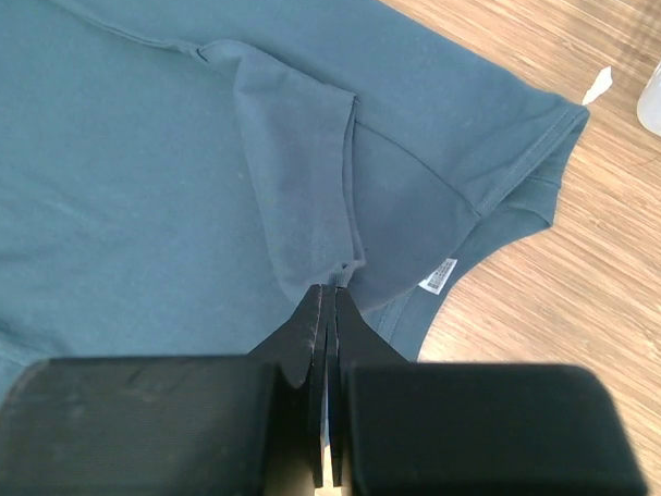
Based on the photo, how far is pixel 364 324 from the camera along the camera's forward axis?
4.14 inches

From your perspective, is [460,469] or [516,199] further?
[516,199]

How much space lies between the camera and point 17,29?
0.311m

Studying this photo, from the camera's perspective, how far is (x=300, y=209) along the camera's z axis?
0.271m

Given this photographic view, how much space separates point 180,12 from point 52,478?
1.109 feet

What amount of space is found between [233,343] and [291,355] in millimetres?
226

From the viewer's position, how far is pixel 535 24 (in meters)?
0.280

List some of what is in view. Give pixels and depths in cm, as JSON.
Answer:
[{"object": "white care tag", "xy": [438, 275], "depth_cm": 28.6}]

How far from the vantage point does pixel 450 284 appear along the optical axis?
28.5 cm

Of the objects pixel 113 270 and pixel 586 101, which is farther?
pixel 113 270

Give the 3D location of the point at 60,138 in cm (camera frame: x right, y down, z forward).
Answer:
(-19.6, -8.0, 30.9)

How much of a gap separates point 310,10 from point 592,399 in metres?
0.316

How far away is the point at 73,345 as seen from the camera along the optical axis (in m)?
0.309

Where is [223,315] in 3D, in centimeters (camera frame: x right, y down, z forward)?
(-7.4, 4.7, 29.9)

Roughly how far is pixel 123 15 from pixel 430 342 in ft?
1.039

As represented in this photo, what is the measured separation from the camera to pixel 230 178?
29.8cm

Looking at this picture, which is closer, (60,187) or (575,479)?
(575,479)

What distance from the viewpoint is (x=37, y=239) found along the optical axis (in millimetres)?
311
